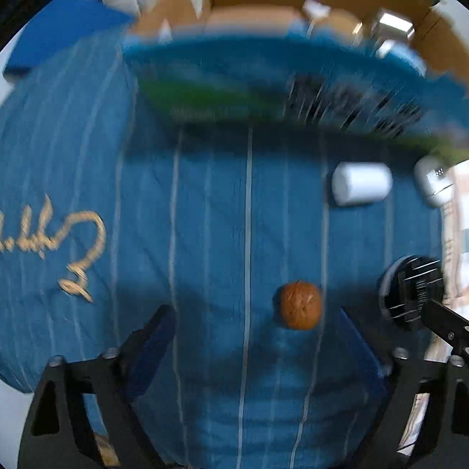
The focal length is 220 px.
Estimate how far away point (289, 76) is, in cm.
10.7
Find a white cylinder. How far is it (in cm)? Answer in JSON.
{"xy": [361, 183], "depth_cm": 15.2}
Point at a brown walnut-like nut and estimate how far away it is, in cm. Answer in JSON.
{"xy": [301, 305], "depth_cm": 15.8}
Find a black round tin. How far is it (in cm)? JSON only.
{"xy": [410, 292], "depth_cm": 15.4}
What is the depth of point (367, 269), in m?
0.177
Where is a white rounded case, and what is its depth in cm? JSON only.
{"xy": [433, 180], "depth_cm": 16.1}
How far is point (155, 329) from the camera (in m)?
0.084
